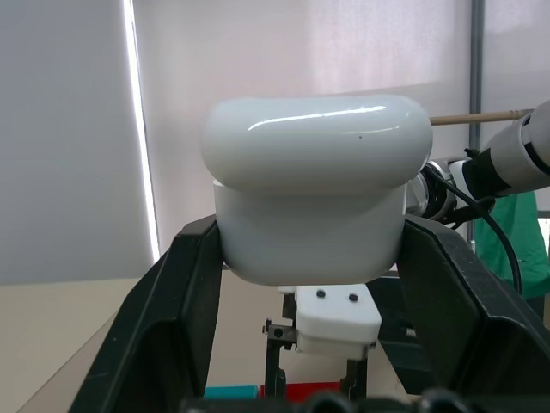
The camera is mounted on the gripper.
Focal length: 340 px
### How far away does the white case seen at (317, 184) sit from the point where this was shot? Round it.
approximately 8 cm

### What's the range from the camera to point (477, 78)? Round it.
approximately 101 cm

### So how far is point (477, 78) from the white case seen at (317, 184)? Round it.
approximately 117 cm

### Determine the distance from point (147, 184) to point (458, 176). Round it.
approximately 90 cm

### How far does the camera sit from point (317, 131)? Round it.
approximately 7 cm

